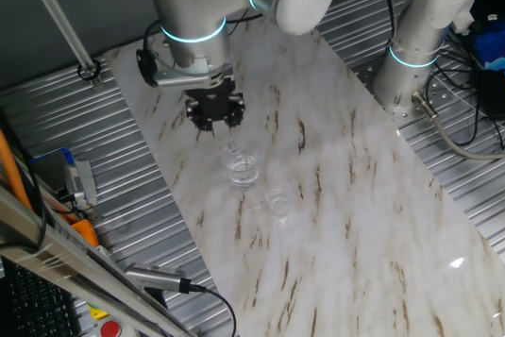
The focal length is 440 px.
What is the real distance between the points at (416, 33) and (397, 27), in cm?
5.8
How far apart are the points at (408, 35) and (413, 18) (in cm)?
4.9
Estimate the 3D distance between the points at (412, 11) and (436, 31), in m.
0.073
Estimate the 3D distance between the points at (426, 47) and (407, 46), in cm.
4.4
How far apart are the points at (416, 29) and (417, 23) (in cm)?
1.8
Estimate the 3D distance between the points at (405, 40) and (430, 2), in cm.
14.1
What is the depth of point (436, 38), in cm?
100.5
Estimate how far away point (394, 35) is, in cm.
105.8
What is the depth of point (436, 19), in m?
0.942
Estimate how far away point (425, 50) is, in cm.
103.3
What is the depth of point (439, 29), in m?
0.981
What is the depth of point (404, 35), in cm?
101.8
